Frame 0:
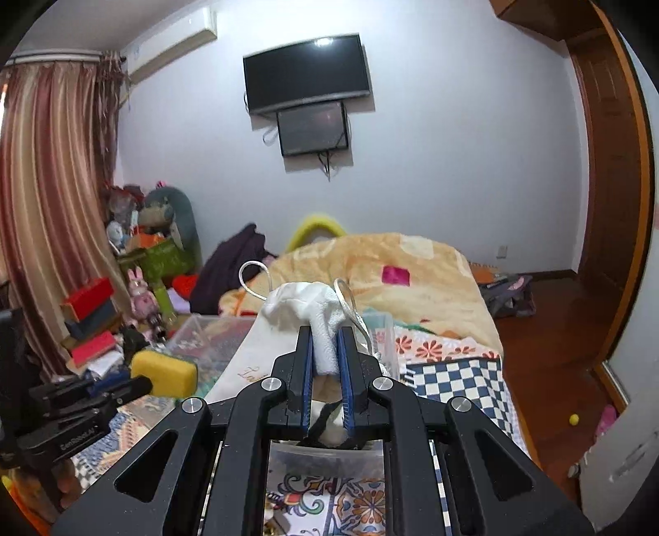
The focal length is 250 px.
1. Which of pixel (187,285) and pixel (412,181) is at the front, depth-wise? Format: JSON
{"result": "pixel (187,285)"}
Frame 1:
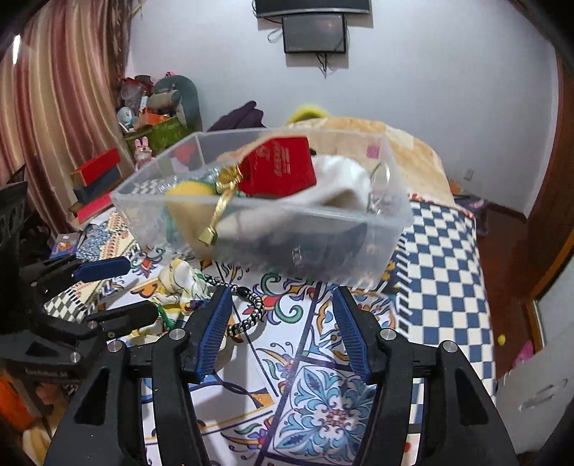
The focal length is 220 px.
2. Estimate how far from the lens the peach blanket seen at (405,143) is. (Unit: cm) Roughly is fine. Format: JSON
{"result_cm": 64}
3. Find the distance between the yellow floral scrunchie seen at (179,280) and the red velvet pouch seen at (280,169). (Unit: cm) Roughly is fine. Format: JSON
{"result_cm": 11}
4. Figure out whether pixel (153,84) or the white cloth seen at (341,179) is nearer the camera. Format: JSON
{"result": "white cloth seen at (341,179)"}
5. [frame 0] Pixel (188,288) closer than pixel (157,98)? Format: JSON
{"result": true}
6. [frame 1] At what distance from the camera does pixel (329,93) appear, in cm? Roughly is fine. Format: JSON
{"result_cm": 124}
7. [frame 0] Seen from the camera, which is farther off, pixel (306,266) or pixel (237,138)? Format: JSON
{"result": "pixel (237,138)"}
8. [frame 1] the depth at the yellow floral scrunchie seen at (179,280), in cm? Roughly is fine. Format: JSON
{"result_cm": 15}
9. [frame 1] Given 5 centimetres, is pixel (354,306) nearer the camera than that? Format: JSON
{"result": false}
